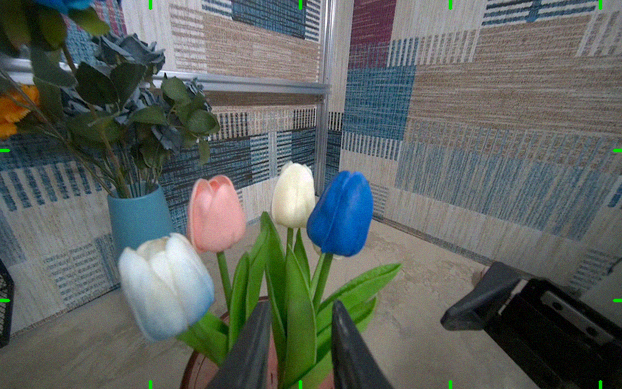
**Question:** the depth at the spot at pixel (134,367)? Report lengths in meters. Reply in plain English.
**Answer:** Around 0.323 metres.

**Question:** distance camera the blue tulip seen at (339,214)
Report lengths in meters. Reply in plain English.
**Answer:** I'd estimate 0.112 metres.

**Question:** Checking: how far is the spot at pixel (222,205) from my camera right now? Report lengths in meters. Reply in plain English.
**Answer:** Depth: 0.116 metres.

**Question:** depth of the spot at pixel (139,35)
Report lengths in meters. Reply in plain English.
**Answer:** The depth is 0.395 metres.

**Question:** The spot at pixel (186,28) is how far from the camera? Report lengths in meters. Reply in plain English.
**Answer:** Depth: 0.444 metres.

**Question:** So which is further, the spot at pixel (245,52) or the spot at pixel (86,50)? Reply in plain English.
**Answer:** The farther one is the spot at pixel (245,52).

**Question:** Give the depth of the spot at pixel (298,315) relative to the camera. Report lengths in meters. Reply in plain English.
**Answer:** That's 0.124 metres.

